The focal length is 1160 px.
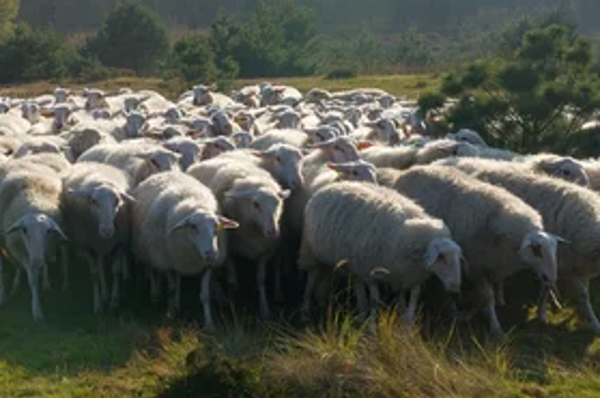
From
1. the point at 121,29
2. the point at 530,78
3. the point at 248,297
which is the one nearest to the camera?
the point at 248,297

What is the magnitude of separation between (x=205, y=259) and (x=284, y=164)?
2.81m

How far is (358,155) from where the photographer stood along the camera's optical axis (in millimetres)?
16210

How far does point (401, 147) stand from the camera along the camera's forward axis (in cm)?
1667

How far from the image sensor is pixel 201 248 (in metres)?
12.1

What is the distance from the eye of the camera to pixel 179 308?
13107mm

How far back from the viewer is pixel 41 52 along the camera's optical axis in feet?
160

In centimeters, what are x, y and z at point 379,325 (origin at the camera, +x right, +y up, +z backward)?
(70, -112, -1037)

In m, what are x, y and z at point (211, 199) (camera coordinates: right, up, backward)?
(-1.00, 0.00, -13.05)

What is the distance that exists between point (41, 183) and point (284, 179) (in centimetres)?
300

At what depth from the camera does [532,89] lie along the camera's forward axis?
61.6ft

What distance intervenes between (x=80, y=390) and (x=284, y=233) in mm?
4817

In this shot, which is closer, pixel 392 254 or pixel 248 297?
pixel 392 254

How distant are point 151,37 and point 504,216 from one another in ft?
143

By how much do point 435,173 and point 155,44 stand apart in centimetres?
4229

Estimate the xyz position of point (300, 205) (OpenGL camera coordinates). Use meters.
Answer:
(0.00, -0.08, -14.22)

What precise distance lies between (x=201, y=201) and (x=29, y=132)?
31.6ft

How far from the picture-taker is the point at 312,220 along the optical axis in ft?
41.8

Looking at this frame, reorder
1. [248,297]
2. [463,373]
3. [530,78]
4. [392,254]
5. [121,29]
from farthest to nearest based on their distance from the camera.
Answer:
1. [121,29]
2. [530,78]
3. [248,297]
4. [392,254]
5. [463,373]

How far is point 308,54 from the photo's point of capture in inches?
2003

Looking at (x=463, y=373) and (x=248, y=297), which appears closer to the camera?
(x=463, y=373)

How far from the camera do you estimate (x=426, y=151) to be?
16.0 m

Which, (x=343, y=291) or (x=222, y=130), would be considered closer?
(x=343, y=291)
